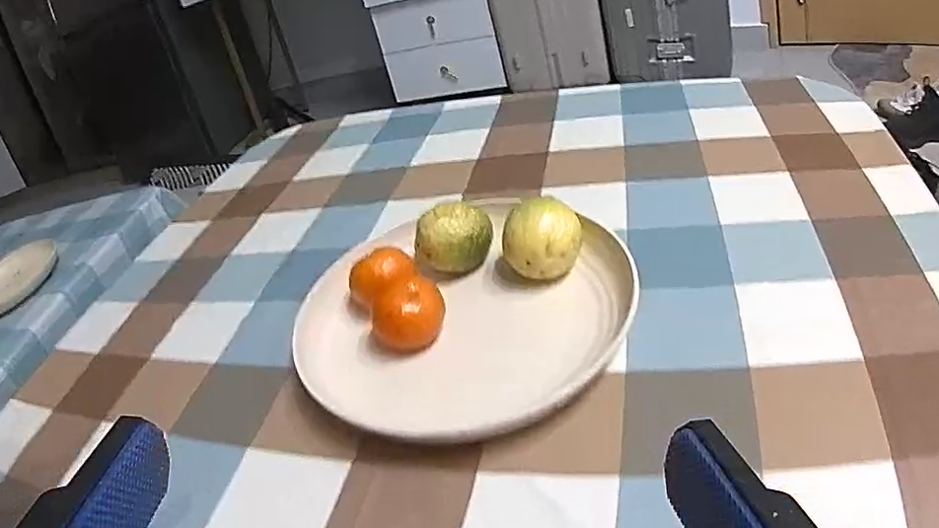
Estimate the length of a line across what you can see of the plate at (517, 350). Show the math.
True size ≈ 20.3 cm
Opposite edges: (298, 374), (635, 274)
Size in pixels = √((635 − 298)² + (374 − 274)²) = 352 px
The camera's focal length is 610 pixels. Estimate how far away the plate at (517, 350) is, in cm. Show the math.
Depth = focal length × true size / size in pixels = 610 × 20.3 / 352 = 35.2 cm
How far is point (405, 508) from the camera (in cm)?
27.3
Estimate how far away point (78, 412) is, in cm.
39.7
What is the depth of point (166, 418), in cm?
36.9
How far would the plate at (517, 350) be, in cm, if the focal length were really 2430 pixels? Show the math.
Depth = focal length × true size / size in pixels = 2430 × 20.3 / 352 = 140.1 cm
